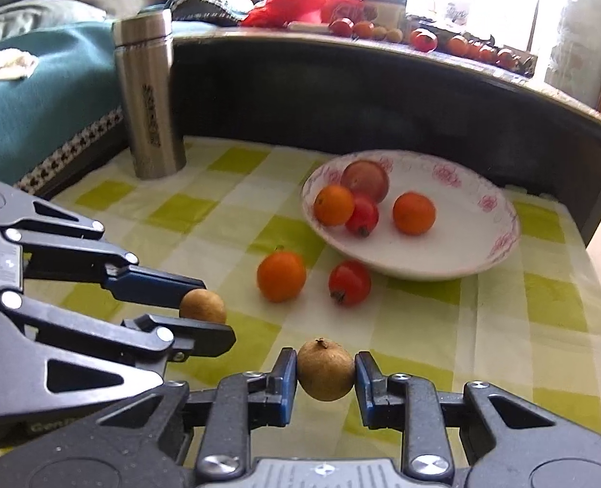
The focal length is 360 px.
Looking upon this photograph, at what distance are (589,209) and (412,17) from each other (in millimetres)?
490

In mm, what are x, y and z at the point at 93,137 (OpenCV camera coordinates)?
(-274, -145, 402)

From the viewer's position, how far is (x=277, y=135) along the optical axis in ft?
1.375

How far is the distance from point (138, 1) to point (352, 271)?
1308mm

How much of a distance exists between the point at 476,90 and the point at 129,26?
1.142 ft

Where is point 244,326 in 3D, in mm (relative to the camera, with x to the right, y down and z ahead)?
(-36, 52, 221)

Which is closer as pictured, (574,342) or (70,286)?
(574,342)

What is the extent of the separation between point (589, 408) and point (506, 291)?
0.111m

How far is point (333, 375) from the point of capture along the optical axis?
4.94 inches

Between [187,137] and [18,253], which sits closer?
[18,253]

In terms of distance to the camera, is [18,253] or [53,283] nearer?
[18,253]

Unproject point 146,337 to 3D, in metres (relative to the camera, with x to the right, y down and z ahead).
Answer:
(-0.056, 0.033, 0.118)

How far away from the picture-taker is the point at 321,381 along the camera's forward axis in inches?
4.95

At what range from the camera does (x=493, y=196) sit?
288 millimetres

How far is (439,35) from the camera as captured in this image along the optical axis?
551 mm

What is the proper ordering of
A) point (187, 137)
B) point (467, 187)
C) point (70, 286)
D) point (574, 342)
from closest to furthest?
1. point (574, 342)
2. point (70, 286)
3. point (467, 187)
4. point (187, 137)

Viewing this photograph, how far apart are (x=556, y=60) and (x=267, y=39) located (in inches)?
105.82

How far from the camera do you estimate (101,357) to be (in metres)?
0.104

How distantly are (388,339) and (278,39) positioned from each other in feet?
1.033

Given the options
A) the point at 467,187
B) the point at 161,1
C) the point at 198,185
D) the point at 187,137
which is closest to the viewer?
the point at 467,187

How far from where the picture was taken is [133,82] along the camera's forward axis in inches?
12.12

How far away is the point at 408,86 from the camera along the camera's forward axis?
1.087 ft

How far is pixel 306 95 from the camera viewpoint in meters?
0.375
